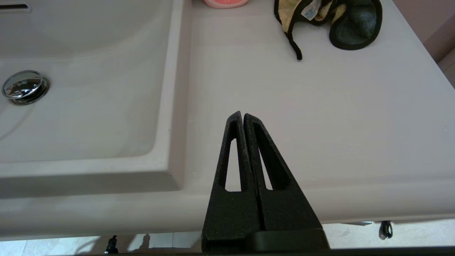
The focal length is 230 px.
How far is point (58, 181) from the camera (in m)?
0.205
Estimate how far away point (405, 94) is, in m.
0.293
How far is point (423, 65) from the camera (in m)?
0.315
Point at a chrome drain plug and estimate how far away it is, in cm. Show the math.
Position in the image: (26, 85)
Edge pixels: (10, 101), (39, 73)
Span in pixels = sqrt((39 - 10)**2 + (101 - 73)**2) = 40 px
Real span ~ 6.3 cm
Distance from the camera = focal length * real span / span in pixels = 230 * 6.3 / 40 = 36.2 cm
